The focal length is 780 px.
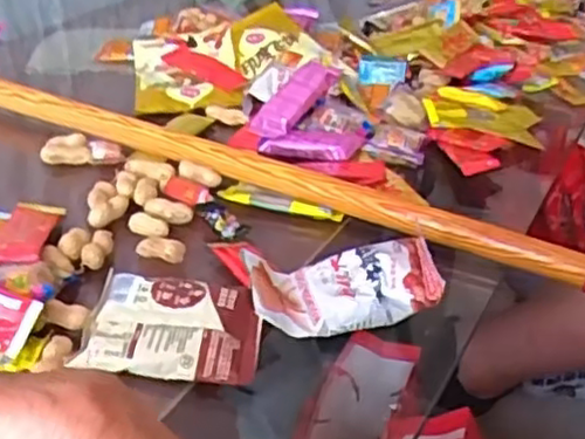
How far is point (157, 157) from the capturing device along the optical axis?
659mm

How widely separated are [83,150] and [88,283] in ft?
0.531

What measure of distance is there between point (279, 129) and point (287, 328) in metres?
0.254

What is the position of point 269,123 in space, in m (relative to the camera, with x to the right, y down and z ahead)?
(-0.019, -0.083, 0.689)

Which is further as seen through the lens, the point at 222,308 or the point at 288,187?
the point at 288,187

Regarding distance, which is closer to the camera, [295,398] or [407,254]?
[407,254]

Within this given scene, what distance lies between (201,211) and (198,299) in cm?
11.2

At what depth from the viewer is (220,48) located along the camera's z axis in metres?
0.804

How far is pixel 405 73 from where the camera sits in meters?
0.773

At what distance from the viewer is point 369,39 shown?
0.801 m

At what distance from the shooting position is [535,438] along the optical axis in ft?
3.576

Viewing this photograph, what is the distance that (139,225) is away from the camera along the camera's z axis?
574mm

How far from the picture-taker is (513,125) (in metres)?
0.726

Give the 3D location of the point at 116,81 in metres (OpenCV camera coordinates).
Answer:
(-0.180, -0.141, 0.830)

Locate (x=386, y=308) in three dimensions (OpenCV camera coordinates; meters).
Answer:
(0.060, 0.056, 0.493)

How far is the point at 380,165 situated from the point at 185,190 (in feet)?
0.533

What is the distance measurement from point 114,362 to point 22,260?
102 millimetres

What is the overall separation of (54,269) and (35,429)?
287mm

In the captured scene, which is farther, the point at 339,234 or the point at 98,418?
the point at 339,234

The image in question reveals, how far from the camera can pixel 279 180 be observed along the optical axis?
2.022 ft

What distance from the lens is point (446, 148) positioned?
704 mm

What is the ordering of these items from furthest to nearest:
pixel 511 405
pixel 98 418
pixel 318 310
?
pixel 511 405
pixel 318 310
pixel 98 418

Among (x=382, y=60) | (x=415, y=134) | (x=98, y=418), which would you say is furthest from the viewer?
(x=382, y=60)
